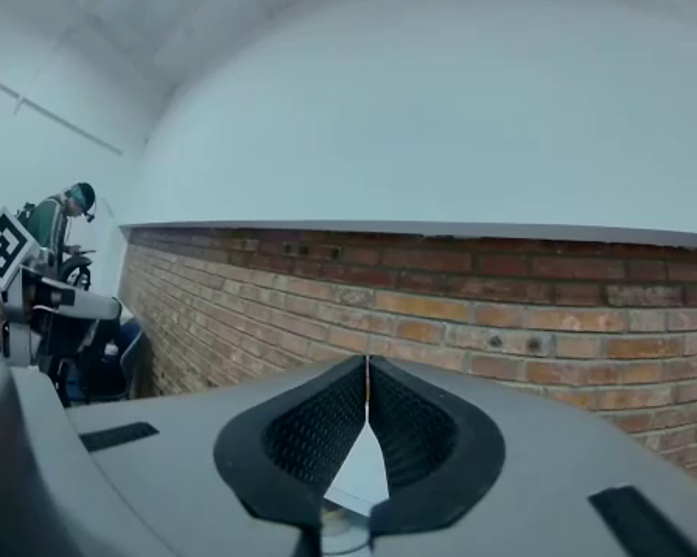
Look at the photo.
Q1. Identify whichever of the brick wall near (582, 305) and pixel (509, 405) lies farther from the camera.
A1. The brick wall near (582, 305)

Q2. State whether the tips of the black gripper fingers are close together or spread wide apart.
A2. Close together.

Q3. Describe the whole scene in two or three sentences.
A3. A black gripper with textured inner surfaces reaches over a pale tabletop, facing a wall that is brick below and plain and pale above. At the left, a person wearing a cap is looking down, near some equipment and a black-and-white square marker.

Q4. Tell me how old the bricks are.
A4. Can't tell from the photo.

